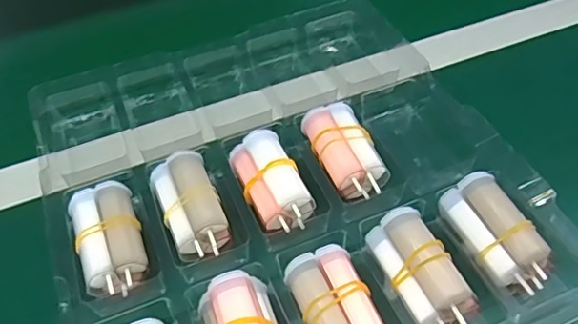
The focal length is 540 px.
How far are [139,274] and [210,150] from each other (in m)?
0.098

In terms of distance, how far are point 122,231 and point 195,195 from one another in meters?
0.046

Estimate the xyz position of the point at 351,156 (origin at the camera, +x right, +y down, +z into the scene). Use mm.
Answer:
(39, -3, 338)

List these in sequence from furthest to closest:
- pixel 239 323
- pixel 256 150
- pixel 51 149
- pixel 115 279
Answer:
pixel 51 149 > pixel 256 150 > pixel 115 279 > pixel 239 323

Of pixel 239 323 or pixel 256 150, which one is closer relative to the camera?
pixel 239 323

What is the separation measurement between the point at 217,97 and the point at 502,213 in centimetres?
23.8

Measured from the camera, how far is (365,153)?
0.341 metres

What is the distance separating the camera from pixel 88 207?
12.63 inches

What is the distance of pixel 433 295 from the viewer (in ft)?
0.898

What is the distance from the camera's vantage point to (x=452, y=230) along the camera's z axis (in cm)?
31.7

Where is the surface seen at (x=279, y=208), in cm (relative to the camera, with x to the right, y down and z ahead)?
(-0.5, 2.7, 31.6)

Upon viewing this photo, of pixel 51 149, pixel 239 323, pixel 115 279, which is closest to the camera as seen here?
pixel 239 323

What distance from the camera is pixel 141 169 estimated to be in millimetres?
351

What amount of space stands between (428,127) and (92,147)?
0.805ft

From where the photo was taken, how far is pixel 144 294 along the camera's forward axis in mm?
310

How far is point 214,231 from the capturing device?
1.030 ft

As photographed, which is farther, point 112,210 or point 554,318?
point 112,210

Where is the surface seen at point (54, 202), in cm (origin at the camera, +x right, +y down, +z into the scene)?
(-14.4, 2.5, 33.0)

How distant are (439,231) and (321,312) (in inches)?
3.72

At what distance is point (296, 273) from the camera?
0.942 ft

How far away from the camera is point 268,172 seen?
33.0 centimetres

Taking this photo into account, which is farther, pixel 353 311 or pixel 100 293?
pixel 100 293

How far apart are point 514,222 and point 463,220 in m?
0.028
